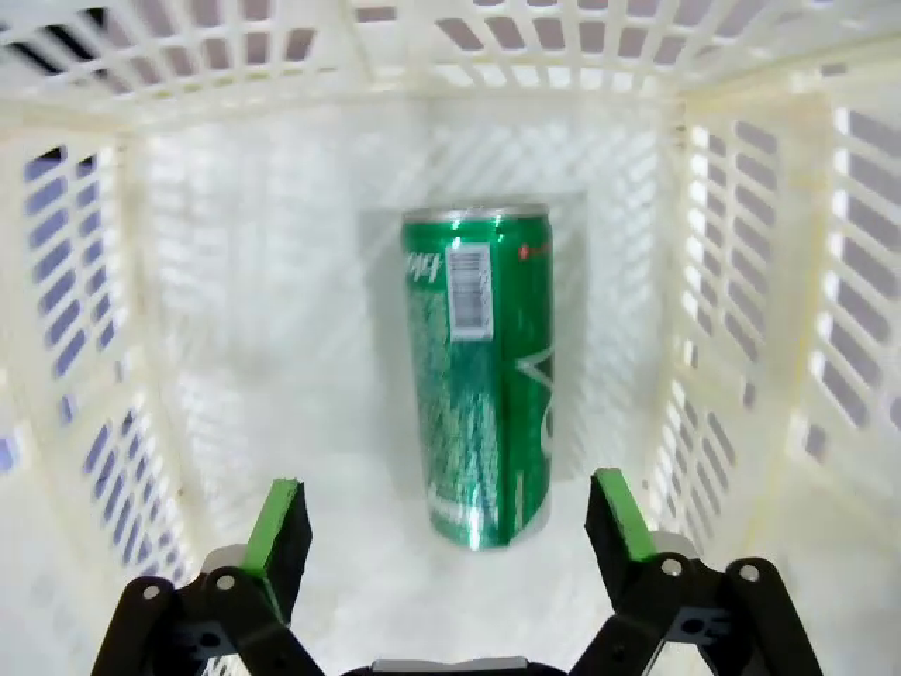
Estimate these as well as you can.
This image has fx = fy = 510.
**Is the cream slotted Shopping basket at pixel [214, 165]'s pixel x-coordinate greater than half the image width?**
No.

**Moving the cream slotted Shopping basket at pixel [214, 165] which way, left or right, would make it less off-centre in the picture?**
Right.

